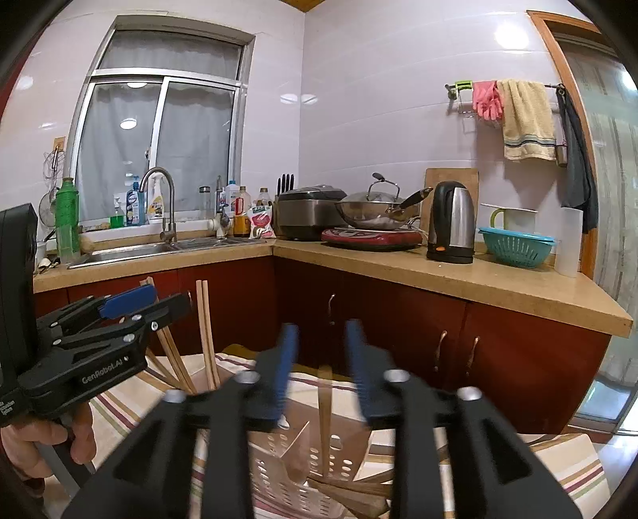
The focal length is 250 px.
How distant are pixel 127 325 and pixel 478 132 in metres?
1.21

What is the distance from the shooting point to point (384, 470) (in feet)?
0.75

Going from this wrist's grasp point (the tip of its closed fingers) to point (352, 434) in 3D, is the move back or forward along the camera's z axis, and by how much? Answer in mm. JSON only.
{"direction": "forward", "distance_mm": 47}

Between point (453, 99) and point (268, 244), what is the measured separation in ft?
3.55

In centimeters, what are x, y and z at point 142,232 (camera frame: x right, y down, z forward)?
(-93.2, -19.2, 103.1)

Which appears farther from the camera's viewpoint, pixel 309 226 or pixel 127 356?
pixel 309 226

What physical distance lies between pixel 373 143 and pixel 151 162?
4.151 feet

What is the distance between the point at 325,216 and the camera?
103.5cm

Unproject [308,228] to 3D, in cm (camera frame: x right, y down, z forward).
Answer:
(-5.2, -17.3, 101.7)

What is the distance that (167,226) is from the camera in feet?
3.44

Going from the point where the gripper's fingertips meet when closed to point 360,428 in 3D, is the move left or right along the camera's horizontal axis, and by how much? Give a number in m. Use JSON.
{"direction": "right", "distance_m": 0.032}

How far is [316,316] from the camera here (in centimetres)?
82.5

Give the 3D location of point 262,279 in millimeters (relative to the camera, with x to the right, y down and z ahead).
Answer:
(-226, 38, 948)

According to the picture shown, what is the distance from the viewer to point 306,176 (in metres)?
1.61

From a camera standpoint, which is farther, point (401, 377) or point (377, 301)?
point (377, 301)

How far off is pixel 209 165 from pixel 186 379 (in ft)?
5.08

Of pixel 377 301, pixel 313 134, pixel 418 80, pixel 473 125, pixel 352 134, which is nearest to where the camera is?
pixel 377 301

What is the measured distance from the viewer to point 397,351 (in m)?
0.59

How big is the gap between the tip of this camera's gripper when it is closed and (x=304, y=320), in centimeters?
76.4

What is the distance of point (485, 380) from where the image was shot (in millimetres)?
421

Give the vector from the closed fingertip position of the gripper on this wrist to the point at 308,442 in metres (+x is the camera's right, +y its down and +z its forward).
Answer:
(-0.013, 0.129, 0.063)

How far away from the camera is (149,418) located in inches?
2.09

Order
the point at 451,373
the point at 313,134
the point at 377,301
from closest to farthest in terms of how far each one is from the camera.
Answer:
the point at 451,373
the point at 377,301
the point at 313,134

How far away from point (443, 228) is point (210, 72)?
182.3cm

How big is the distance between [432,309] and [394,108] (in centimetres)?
108.6

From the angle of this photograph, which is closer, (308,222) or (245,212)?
(308,222)

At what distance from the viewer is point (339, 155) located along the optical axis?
1373mm
